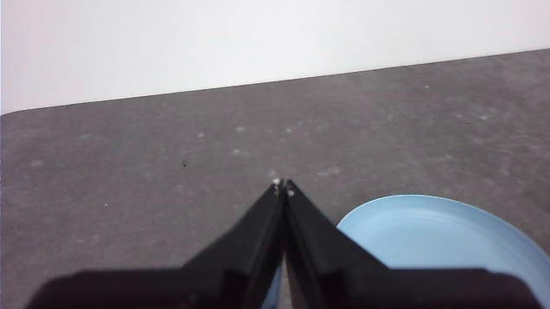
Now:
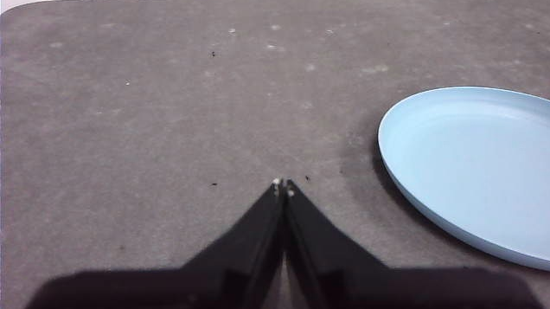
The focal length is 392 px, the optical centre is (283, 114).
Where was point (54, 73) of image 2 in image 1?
[36, 196]
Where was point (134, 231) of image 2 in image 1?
out of view
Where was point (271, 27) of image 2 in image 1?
[236, 129]
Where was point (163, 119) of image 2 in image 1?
[139, 242]
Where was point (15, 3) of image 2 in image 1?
out of view
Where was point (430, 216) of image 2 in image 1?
out of view
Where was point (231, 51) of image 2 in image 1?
[200, 159]
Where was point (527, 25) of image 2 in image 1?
[458, 115]
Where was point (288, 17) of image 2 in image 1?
[251, 117]
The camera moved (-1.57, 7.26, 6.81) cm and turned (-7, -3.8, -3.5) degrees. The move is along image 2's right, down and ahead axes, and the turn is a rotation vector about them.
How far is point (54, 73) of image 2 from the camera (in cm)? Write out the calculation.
Match in image 1: (36, 196)
Lens distortion: small
Corrected for the turn = (36, 196) rotated by (7, 3.8, 3.5) degrees = (71, 131)
Disparity in y = 131 - 73 = 58 px
Pixels from centre = 131 - 114 = 17 px
Depth = (focal length * move down - pixels from centre * move ahead) / disparity = (392 * 7.26 - 17 * 6.81) / 58 = (2845.92 - 115.77) / 58 = 2730.15 / 58 = 47.1 cm
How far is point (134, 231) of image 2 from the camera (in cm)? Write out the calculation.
Match in image 1: out of view, so can't triangulate
Estimated depth: about 27.0 cm
